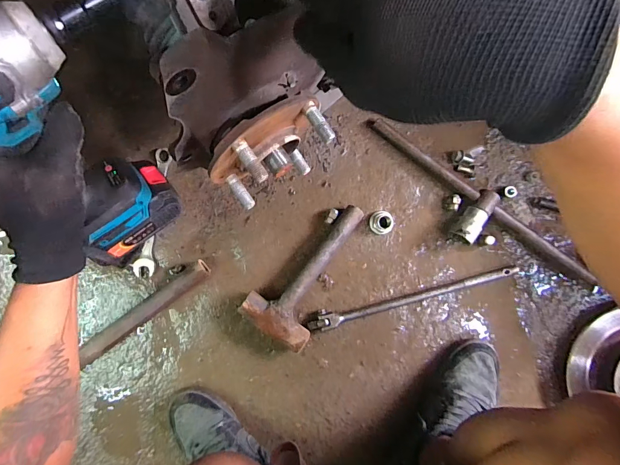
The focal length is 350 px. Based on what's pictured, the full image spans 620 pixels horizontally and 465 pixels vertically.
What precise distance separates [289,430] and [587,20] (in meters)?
0.66

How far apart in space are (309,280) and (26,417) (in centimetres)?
40.2

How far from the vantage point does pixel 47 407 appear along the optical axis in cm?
27.0

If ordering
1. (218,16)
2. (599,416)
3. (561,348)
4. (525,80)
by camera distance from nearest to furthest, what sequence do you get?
1. (525,80)
2. (218,16)
3. (599,416)
4. (561,348)

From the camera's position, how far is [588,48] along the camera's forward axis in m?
0.12

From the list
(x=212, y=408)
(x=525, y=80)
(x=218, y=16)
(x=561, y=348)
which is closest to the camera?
(x=525, y=80)

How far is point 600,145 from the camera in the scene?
15.2cm

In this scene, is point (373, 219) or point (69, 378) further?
point (373, 219)

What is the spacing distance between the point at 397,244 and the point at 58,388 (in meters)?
0.52

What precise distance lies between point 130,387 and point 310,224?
431 millimetres

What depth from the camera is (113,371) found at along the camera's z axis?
60.1 cm

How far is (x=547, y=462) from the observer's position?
27.0 cm

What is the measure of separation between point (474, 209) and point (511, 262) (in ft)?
0.41

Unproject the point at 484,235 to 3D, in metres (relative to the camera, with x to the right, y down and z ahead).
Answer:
(0.297, 0.005, 0.632)

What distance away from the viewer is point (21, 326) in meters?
0.26

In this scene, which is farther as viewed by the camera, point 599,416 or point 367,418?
point 367,418

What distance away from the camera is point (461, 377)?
23.21 inches

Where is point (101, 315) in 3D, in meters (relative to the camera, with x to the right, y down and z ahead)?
(-0.367, 0.146, 0.591)

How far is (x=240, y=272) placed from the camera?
2.021ft

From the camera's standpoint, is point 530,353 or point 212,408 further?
point 530,353

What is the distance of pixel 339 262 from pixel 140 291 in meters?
0.36

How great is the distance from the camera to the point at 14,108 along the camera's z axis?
22.1 centimetres

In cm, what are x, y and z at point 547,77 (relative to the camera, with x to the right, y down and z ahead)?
(8.2, -5.4, 13.0)
